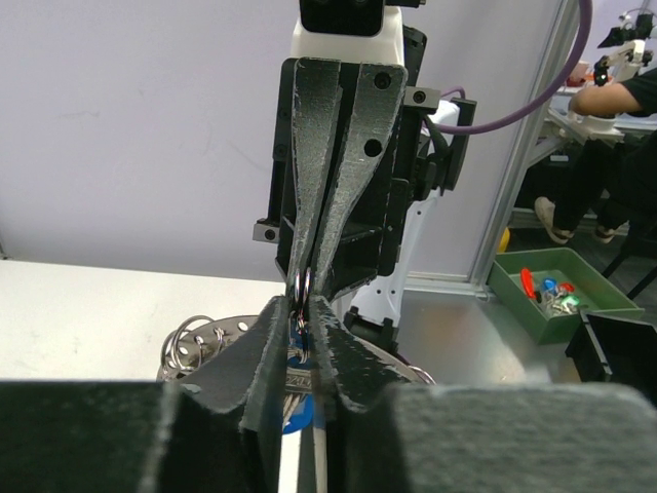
- depth of the spot at pixel column 383, row 113: 7.8in
- measured depth of the spot at pixel column 177, row 171: 31.7in
- Distance (the spot at pixel column 527, row 270, the spot at pixel column 383, row 113): 30.5in
